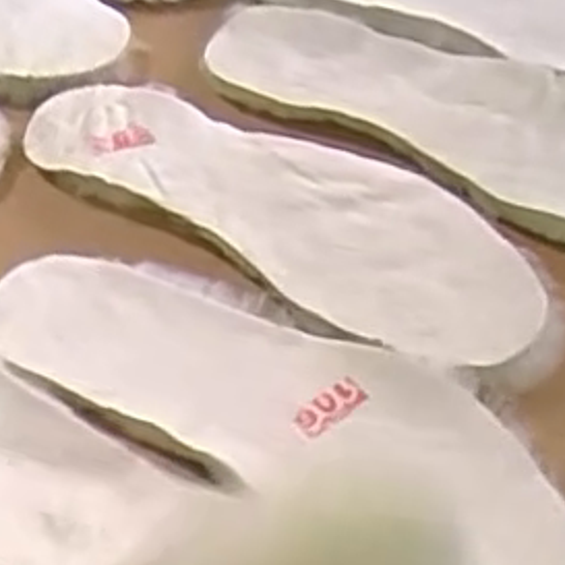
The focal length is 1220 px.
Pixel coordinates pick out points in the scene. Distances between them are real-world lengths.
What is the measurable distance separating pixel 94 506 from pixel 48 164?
0.20 meters

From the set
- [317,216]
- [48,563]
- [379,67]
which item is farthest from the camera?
[379,67]

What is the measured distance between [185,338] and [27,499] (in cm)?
9.6

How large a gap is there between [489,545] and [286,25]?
1.094 ft

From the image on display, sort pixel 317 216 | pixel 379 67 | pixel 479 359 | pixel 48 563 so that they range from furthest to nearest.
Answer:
1. pixel 379 67
2. pixel 317 216
3. pixel 479 359
4. pixel 48 563

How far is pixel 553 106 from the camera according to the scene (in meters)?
0.62

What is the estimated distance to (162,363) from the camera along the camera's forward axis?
53.5 cm

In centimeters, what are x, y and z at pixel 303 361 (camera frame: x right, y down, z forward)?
(0.9, 3.4, 52.9)

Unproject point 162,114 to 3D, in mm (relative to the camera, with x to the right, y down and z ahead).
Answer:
(-60, -85, 627)

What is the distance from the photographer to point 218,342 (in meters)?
0.54

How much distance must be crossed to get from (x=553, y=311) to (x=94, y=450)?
206 millimetres

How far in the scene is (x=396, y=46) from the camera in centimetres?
65.5

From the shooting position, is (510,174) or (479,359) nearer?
(479,359)

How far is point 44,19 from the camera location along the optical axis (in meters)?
0.68

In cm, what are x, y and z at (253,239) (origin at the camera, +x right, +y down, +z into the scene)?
(-1.3, -2.0, 57.4)

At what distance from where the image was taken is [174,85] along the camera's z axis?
0.65 m

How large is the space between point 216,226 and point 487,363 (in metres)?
0.15

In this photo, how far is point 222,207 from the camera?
58.4cm

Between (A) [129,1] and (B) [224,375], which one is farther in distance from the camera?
(A) [129,1]

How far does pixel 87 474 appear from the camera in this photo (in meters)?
0.50

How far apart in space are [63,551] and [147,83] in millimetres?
264

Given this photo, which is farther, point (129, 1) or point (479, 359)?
point (129, 1)

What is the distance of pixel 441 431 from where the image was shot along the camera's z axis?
1.642 feet
